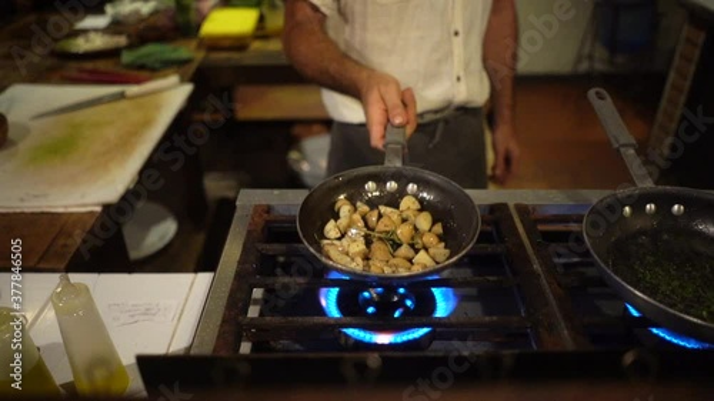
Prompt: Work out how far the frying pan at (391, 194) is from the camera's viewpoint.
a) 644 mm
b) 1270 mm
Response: b)

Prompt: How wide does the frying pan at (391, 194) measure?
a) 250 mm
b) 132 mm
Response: a)

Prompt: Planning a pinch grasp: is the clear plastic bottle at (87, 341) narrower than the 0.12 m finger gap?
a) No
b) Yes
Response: b)

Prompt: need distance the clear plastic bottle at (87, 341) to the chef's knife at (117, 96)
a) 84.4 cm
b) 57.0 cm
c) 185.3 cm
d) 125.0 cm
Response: a)

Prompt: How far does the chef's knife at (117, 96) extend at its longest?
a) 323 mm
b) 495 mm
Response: a)

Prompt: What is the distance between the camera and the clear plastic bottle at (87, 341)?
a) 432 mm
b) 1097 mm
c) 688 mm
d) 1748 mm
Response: b)

